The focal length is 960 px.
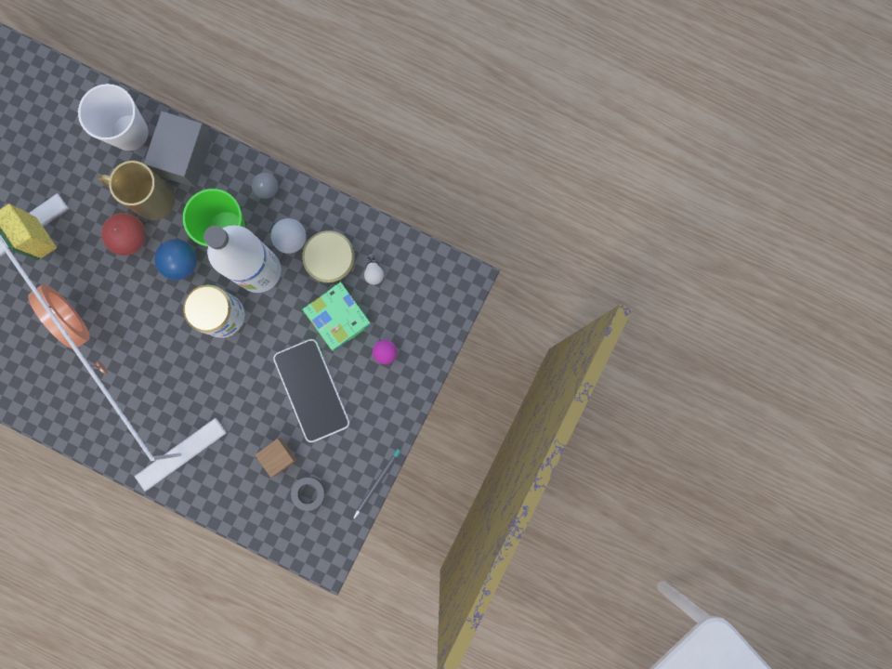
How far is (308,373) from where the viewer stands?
62.09 inches

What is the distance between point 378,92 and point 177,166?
1056 millimetres

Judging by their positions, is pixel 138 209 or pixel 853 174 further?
pixel 853 174

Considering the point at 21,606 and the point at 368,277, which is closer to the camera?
the point at 368,277

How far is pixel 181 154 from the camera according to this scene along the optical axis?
60.55 inches

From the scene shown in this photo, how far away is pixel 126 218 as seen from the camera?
5.086ft

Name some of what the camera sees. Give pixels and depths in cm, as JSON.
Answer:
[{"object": "box", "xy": [178, 149], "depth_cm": 153.9}, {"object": "ball", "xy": [265, 185], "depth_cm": 156.8}]

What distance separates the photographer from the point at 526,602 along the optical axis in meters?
2.390

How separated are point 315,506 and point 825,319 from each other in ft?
4.966

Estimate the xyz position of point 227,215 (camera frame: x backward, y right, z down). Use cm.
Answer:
(-160.3, -36.4, -19.9)

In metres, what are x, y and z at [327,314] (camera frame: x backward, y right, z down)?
(-1.563, -0.192, -0.032)

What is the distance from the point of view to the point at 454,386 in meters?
2.434

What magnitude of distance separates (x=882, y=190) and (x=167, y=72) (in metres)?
1.870

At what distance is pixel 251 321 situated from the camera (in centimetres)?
159.2

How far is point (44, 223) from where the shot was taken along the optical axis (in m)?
1.595

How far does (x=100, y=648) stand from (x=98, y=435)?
1047 mm

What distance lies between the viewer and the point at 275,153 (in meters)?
2.483

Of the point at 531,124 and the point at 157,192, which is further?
the point at 531,124
